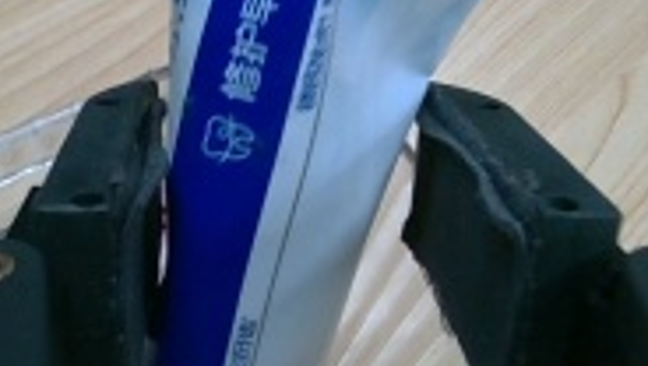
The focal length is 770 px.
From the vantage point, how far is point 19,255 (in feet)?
0.222

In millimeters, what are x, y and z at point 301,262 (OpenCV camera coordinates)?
(-3, 8, 82)

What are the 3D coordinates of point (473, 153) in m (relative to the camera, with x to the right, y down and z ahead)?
(0.017, -0.004, 0.090)

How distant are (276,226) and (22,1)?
216 mm

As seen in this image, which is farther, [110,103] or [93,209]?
[110,103]

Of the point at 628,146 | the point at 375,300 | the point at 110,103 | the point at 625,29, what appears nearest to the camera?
the point at 110,103

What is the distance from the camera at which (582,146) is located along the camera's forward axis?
26.7cm

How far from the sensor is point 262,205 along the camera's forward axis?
78mm

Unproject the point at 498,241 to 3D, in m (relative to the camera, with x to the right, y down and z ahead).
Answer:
(0.017, 0.006, 0.082)

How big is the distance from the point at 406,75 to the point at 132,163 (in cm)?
3.0

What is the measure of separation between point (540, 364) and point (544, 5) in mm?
242

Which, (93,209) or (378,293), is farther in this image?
(378,293)

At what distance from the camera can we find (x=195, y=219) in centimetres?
7.9

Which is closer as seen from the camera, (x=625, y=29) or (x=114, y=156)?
(x=114, y=156)

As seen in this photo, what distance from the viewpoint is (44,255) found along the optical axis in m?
0.070

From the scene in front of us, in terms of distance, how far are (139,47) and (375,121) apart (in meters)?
0.194

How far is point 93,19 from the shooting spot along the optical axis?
0.259 metres

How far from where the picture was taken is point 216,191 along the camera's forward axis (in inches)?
3.06

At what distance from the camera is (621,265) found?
0.076 m

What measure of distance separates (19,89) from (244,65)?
0.190m

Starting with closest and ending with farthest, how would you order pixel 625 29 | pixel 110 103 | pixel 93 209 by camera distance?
pixel 93 209 → pixel 110 103 → pixel 625 29

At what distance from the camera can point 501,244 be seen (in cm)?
8.1
